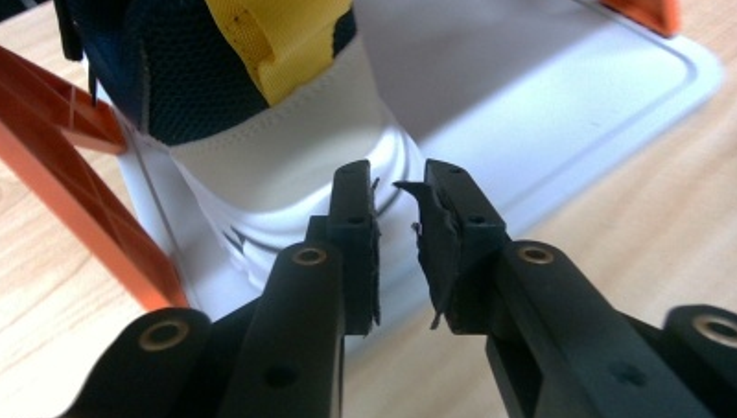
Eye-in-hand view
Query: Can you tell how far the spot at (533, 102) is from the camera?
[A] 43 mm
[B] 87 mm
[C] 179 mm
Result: C
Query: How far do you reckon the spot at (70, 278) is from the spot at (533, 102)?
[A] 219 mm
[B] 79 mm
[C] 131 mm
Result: A
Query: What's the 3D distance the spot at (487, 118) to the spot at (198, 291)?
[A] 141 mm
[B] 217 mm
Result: A
